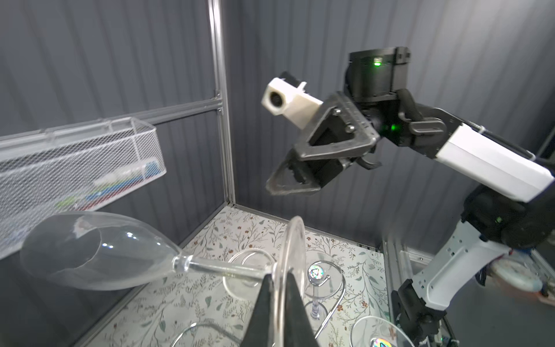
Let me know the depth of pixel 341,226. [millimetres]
approx. 843 mm
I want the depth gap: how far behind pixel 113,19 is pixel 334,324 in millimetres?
approx. 98 mm
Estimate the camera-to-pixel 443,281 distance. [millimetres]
approx. 410 mm
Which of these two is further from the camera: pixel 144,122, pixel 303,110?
pixel 144,122
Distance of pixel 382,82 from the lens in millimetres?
approx. 252 mm
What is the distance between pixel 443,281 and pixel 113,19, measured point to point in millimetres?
approx. 895 mm
